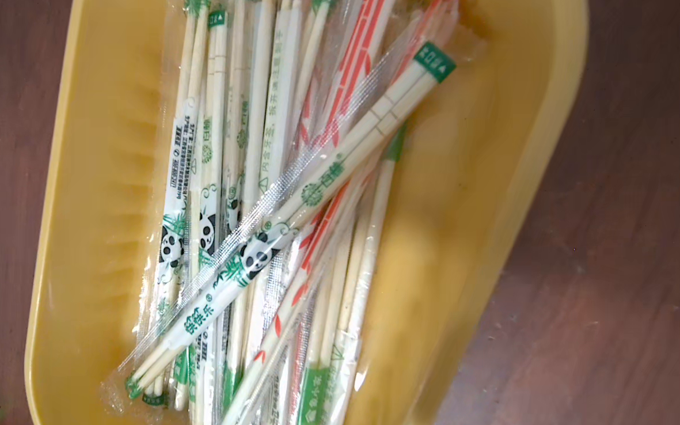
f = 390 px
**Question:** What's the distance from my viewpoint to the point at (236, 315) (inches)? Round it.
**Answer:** 7 in.

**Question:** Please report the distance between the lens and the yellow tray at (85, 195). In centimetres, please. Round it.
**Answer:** 15 cm.

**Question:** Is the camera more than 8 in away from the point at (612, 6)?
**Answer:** No.

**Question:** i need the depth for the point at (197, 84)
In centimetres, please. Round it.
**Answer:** 17 cm.

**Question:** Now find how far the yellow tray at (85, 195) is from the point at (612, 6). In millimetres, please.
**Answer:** 207 mm.

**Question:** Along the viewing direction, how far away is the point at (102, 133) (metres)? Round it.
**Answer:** 0.15 m.

